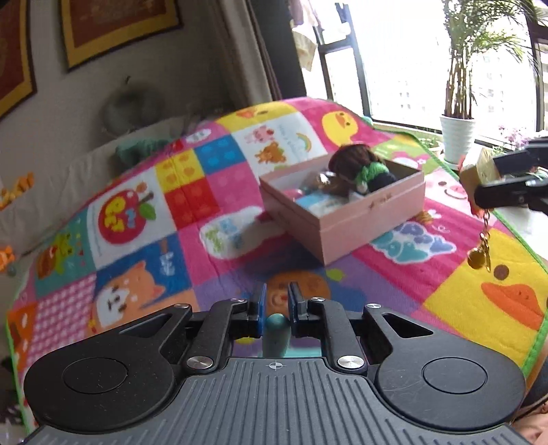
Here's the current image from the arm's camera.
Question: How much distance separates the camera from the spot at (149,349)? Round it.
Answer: About 6cm

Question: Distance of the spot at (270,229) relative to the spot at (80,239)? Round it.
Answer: About 42cm

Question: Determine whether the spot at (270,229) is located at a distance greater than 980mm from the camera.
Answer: No

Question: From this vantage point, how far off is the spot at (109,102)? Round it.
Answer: About 101cm

